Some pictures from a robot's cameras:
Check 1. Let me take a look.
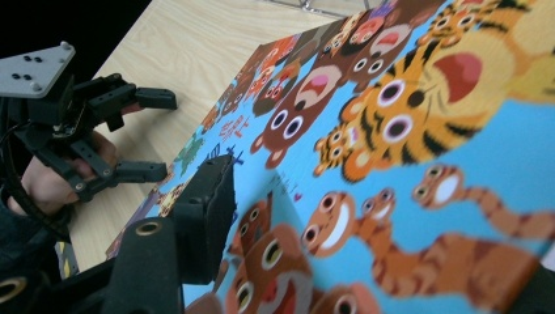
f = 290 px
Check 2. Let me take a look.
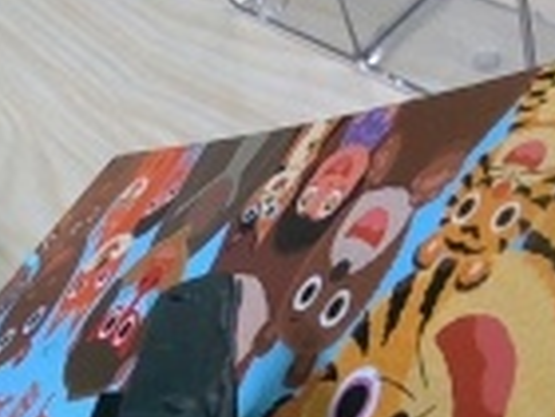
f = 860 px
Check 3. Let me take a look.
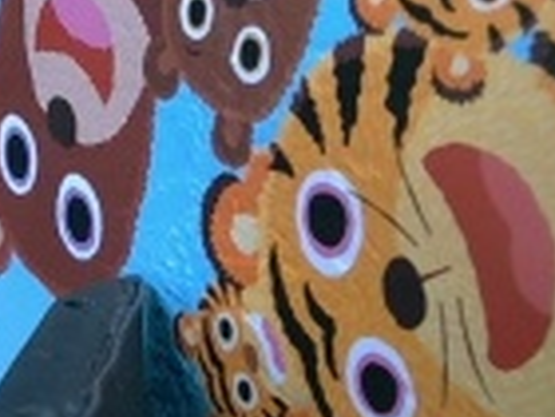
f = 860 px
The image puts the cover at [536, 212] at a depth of 6.3 centimeters.
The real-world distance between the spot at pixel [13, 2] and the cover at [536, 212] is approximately 7.6 centimeters.
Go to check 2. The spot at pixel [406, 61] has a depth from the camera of 31.4 centimeters.
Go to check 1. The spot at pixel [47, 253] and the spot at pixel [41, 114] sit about 24.0 centimeters from each other.
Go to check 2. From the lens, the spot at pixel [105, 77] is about 37.6 centimeters away.
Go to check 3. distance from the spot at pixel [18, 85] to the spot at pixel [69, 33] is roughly 1.8 centimeters
